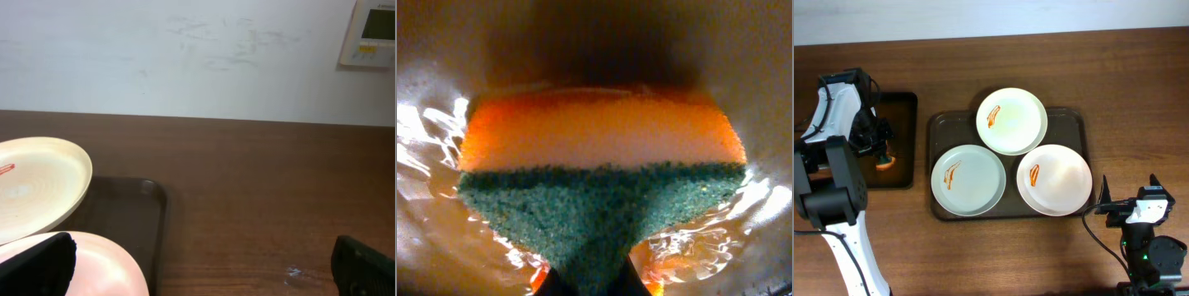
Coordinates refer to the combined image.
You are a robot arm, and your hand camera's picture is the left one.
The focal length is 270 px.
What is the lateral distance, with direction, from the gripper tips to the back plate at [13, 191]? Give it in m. left by 0.246m
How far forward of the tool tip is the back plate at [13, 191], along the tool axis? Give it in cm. 21.9cm
